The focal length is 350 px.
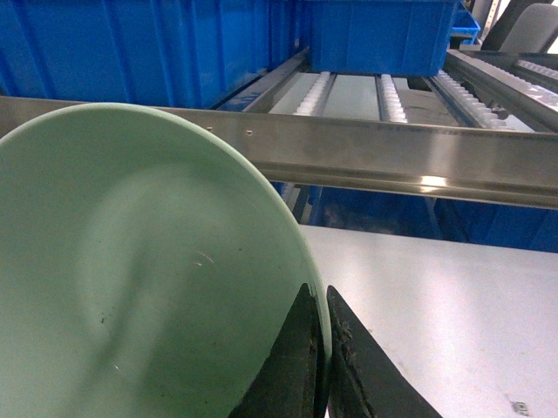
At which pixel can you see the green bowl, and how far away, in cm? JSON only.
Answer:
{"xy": [139, 279], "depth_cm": 13.9}

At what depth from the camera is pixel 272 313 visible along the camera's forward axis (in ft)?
0.39

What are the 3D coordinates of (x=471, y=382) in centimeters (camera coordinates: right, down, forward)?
(20.1, 18.0, 37.6)

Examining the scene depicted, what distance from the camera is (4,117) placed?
21.11 inches

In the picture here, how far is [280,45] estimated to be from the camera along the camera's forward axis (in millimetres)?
881

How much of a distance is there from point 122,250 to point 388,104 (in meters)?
0.61

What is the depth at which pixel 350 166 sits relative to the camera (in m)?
0.49

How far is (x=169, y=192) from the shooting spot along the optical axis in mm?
124

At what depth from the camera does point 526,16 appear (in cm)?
145.1

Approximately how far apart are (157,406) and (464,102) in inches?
29.84

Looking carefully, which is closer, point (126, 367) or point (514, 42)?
point (126, 367)

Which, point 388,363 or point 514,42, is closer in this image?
point 388,363

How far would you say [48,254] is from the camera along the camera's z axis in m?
0.13

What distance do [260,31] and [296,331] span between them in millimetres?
793

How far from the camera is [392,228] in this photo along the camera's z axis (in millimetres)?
1194

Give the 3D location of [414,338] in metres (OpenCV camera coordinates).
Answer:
(0.155, 0.147, 0.418)

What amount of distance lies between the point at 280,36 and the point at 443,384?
82.5 centimetres

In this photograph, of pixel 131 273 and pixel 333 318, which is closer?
pixel 333 318
